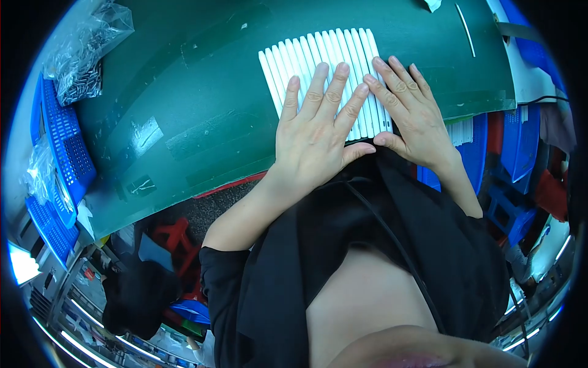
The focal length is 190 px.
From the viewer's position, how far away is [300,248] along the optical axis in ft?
0.661

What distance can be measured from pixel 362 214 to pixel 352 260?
2.69 inches

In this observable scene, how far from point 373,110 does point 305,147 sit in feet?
0.363

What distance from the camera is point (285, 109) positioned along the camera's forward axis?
21.3 centimetres

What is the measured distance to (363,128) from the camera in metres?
0.237

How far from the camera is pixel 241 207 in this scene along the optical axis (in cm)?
26.4

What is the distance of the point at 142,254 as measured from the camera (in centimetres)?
106.9

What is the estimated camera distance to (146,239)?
1076 millimetres

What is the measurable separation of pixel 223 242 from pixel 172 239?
1.384m

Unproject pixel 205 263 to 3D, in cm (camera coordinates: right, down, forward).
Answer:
(-15.1, 11.9, 28.0)

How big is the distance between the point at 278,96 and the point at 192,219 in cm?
145.4

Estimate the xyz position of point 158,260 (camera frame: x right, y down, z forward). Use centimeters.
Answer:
(-96.8, 47.9, 102.6)

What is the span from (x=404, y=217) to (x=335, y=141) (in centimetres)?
12.2

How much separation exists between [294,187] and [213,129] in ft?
0.485

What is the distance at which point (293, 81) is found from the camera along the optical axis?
7.83 inches

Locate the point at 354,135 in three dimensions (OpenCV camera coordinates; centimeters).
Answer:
(8.3, -7.9, 24.3)

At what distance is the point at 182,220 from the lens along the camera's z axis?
1.484m

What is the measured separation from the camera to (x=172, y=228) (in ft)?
4.585
